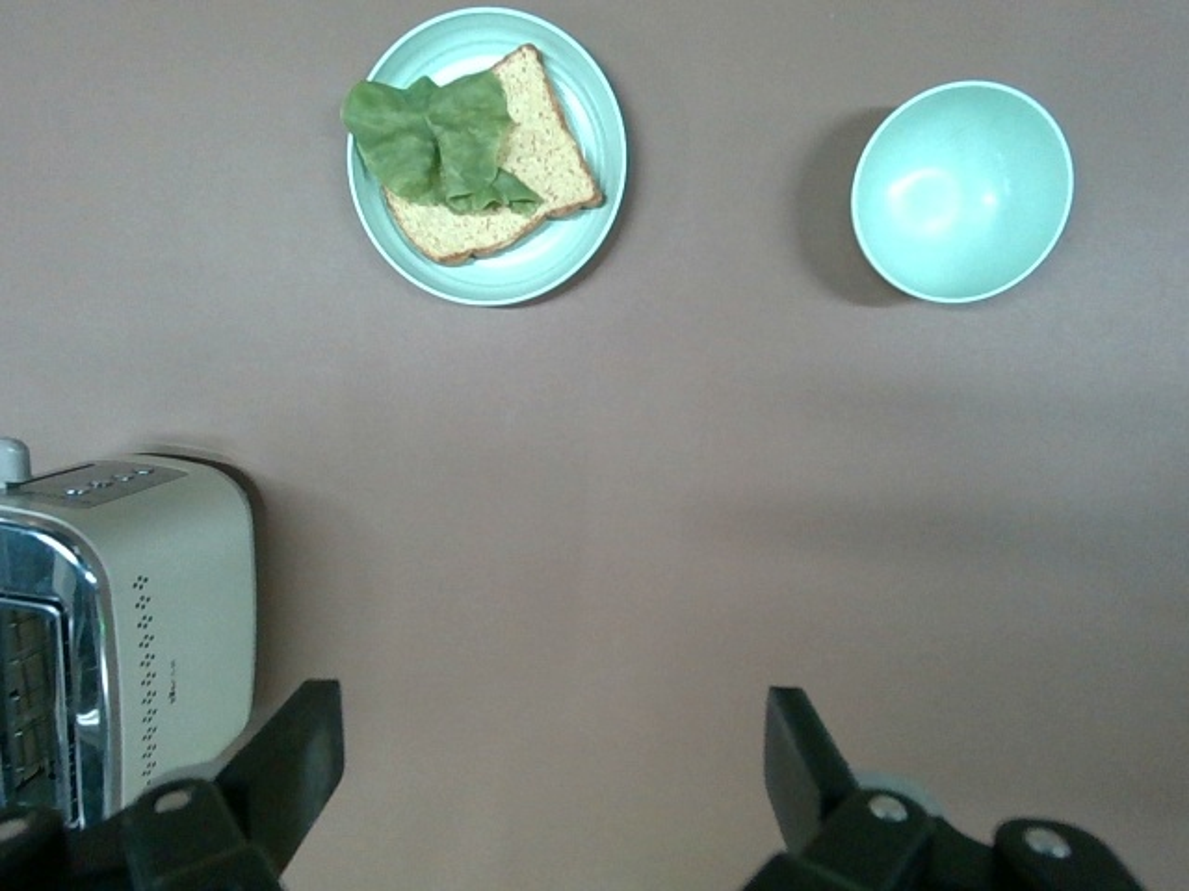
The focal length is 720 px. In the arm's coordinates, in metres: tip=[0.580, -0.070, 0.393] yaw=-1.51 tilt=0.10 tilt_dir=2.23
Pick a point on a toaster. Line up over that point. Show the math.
Toaster: at (125, 552)
Spot straight below the gripper: (630, 459)
Offset right in the image ~ -0.306 m
Offset up in the image ~ -0.034 m
Image right, in the arm's axes = (cos(yaw), sin(yaw)) = (cos(-1.51), sin(-1.51)) = (0.061, -0.998)
Image up, in the arm's axes = (-sin(yaw), cos(yaw)) = (0.998, 0.061)
Move = offset right * image right + offset up * image up = -0.306 * (0.061, -0.998) + (-0.034) * (0.998, 0.061) = (-0.053, 0.303) m
Target = tip + move = (0.580, -0.070) + (-0.053, 0.303) = (0.527, 0.233) m
Distance to move = sqrt((-0.053)**2 + 0.303**2) = 0.308 m
Already lined up (within 0.02 m)? 0.308 >= 0.02, so no
